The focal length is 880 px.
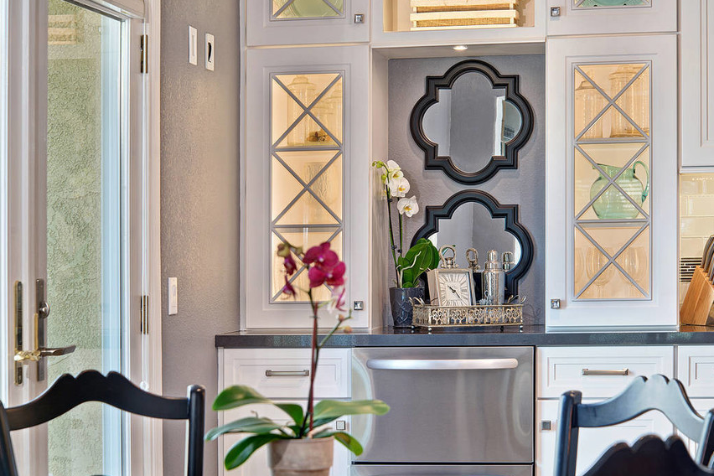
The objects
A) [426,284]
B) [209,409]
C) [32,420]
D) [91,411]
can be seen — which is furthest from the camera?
[426,284]

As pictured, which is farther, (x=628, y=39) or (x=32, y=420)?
(x=628, y=39)

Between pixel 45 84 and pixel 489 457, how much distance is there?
75.4 inches

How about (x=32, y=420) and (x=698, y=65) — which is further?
(x=698, y=65)

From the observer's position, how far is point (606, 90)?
130 inches

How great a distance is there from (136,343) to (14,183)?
712 millimetres

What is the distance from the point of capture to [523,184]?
376 centimetres

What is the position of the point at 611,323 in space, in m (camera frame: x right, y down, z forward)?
(0.95, 0.32, 3.27)

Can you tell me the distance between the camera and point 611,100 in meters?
3.29

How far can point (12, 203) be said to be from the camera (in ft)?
7.18

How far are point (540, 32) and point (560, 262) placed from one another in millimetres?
884

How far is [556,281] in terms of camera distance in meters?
3.30

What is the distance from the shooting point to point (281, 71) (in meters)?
3.46

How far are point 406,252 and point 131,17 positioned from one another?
63.5 inches

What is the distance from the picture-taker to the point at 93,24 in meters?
2.54

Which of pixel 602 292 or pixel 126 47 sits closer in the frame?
pixel 126 47

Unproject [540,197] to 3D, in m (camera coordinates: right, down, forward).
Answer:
(0.79, -0.17, 3.75)

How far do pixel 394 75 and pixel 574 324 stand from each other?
1.34 meters

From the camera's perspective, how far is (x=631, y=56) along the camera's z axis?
129 inches

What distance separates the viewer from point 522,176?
376 centimetres

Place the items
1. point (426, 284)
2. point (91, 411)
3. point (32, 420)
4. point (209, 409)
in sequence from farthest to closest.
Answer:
point (426, 284), point (209, 409), point (91, 411), point (32, 420)

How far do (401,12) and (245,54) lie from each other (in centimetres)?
76

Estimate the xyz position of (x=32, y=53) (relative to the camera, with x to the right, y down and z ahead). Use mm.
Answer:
(-818, -466, 2227)
